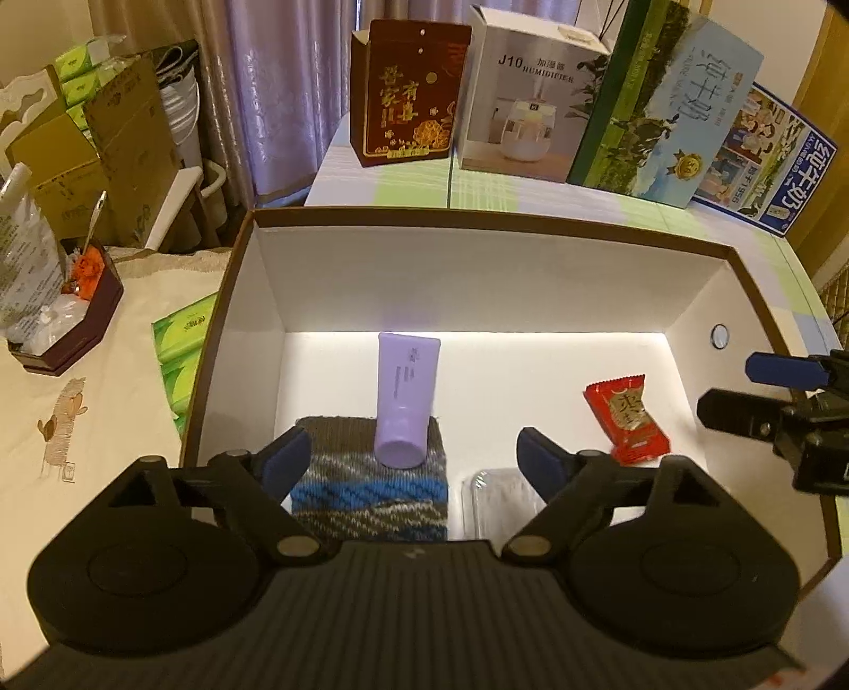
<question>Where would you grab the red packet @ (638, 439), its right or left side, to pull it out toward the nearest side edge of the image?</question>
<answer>right</answer>
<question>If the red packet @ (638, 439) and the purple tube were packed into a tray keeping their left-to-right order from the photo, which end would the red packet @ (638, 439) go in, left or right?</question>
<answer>right</answer>
